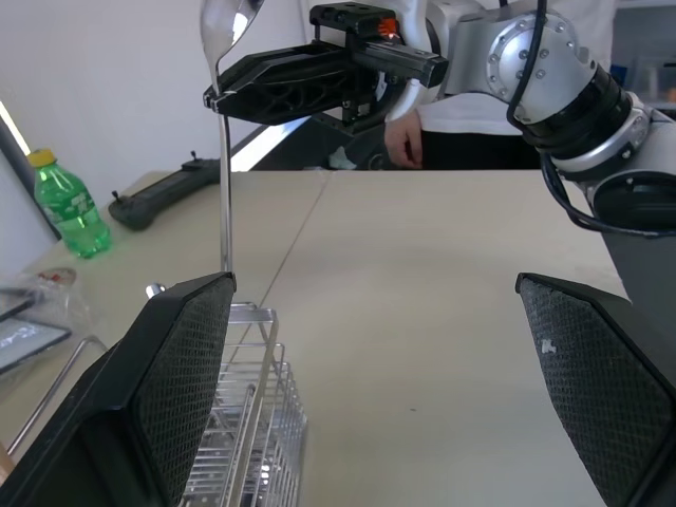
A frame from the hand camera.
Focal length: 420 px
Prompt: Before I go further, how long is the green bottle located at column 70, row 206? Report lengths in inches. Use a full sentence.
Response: The longest measurement of the green bottle located at column 70, row 206 is around 6 inches.

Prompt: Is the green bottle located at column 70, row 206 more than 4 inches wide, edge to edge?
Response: no

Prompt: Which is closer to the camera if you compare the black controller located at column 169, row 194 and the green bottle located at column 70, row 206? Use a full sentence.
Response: When the black controller located at column 169, row 194 and the green bottle located at column 70, row 206 are compared by distance to the camera, the closer is the green bottle.

